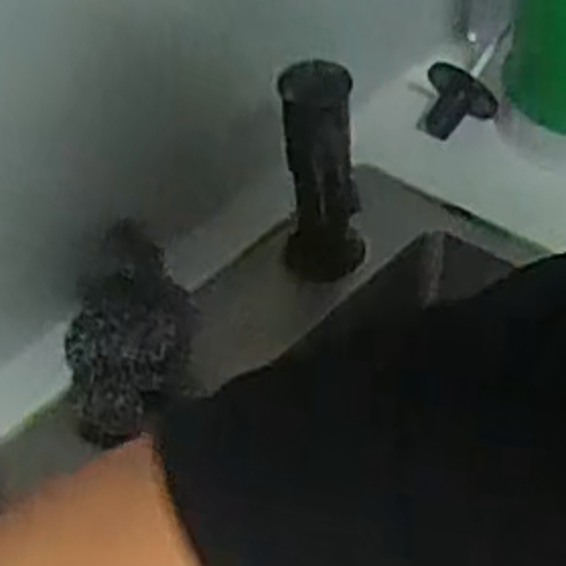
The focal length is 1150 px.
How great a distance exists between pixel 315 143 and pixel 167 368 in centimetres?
13.4

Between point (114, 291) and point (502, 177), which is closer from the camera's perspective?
point (114, 291)

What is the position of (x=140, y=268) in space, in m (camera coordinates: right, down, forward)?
(-0.073, -0.007, 0.596)

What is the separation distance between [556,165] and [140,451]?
0.468 meters

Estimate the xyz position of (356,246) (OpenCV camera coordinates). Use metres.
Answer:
(0.040, -0.020, 0.630)

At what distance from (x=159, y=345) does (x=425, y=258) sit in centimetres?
17.1

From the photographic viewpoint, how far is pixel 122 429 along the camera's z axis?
0.566 metres

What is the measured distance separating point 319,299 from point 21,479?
20.2 cm

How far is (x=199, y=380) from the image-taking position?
1.838 ft

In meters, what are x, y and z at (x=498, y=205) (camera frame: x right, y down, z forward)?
(0.136, -0.049, 0.719)

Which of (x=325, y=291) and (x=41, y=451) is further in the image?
(x=325, y=291)

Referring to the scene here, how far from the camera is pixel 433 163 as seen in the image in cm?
72.5

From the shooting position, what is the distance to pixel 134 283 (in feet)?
1.943

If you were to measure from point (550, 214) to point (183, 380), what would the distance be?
0.909 ft

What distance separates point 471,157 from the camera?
28.33 inches

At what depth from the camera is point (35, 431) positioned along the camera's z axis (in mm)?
561

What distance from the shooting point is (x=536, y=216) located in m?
0.714

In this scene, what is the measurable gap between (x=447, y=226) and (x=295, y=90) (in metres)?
0.158

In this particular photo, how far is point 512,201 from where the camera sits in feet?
2.366

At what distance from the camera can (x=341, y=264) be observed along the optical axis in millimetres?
645

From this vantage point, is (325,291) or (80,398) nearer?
(80,398)
